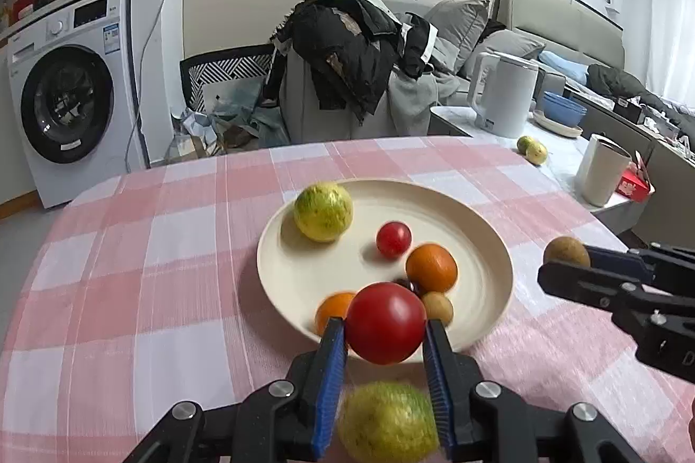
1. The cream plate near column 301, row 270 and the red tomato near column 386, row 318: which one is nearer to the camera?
The red tomato is closest.
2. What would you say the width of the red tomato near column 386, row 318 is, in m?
Somewhere near 0.030 m.
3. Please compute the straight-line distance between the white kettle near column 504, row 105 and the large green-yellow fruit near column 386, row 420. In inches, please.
Around 32.7 in, point to point.
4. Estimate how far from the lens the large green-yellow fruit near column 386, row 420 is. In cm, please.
Looks like 13.0 cm.
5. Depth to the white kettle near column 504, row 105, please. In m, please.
0.763 m.
